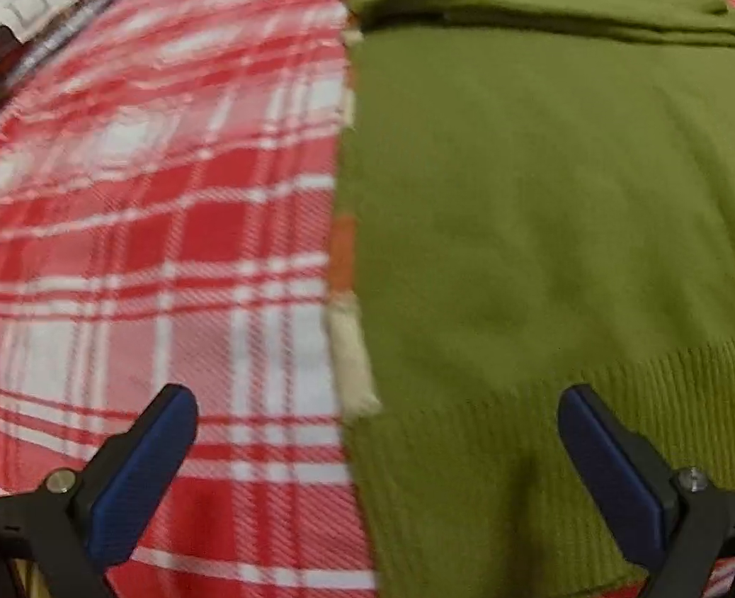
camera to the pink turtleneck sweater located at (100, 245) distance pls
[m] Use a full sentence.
I don't see a pink turtleneck sweater.
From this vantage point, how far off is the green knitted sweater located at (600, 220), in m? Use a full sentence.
The image puts the green knitted sweater located at (600, 220) at a depth of 0.16 m.
